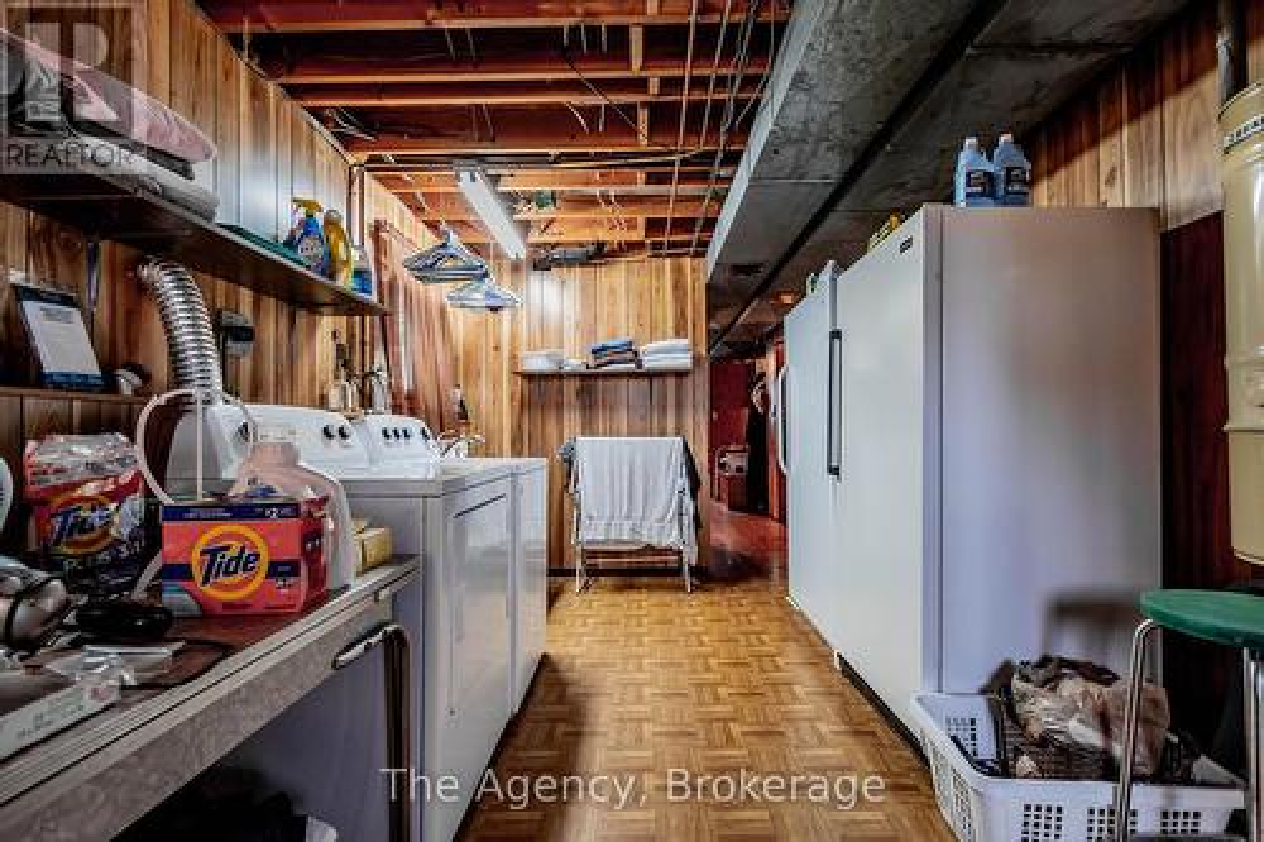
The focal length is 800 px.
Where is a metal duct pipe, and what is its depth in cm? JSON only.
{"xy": [183, 324], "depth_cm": 163.9}
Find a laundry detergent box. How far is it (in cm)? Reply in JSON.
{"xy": [243, 557], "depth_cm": 111.5}
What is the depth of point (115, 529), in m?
1.29
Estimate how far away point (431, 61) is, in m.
2.44
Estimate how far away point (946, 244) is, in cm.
182.9
